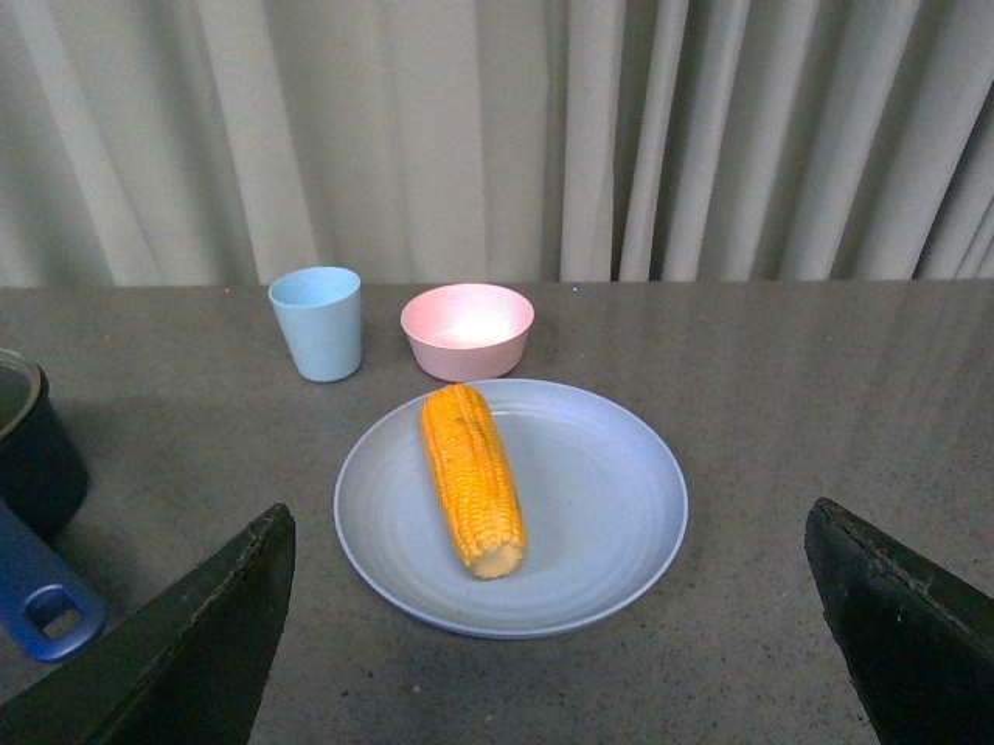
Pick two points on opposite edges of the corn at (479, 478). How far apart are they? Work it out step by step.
Actual size ≈ 4.7 cm
Edge pixels: (436, 493), (510, 469)
Size in pixels = √((510 − 436)² + (493 − 469)²) = 78 px
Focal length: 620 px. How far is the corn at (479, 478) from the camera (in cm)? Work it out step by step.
Depth = focal length × actual size ÷ size in pixels = 620 × 4.7 ÷ 78 = 37.4 cm
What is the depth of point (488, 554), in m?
0.34
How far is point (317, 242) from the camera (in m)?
0.68
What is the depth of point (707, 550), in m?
0.38
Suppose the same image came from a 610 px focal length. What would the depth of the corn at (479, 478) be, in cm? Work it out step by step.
Depth = focal length × actual size ÷ size in pixels = 610 × 4.7 ÷ 78 = 36.8 cm
